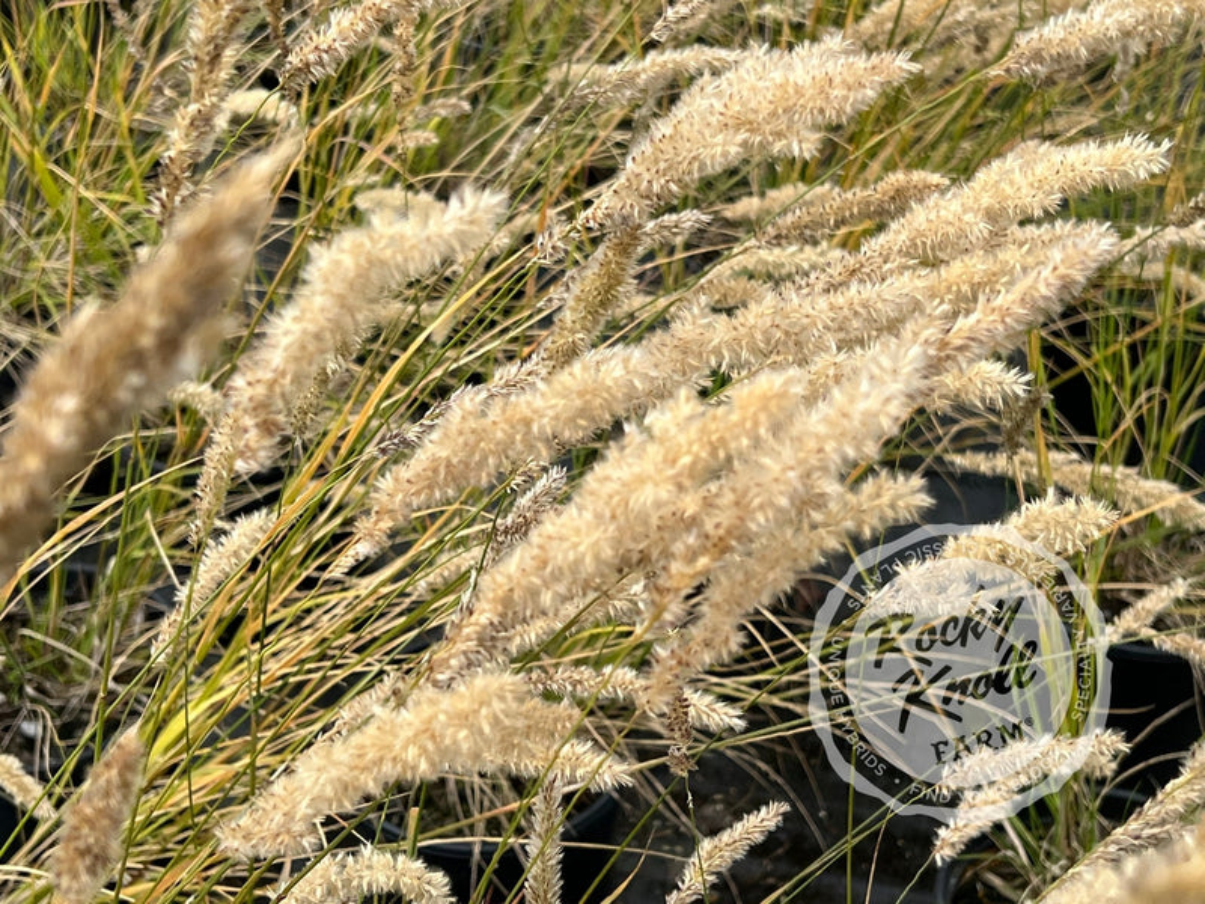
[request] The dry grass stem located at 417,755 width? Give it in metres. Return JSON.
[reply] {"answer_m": 0.018}
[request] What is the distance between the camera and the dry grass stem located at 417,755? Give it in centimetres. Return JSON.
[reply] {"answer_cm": 41.1}
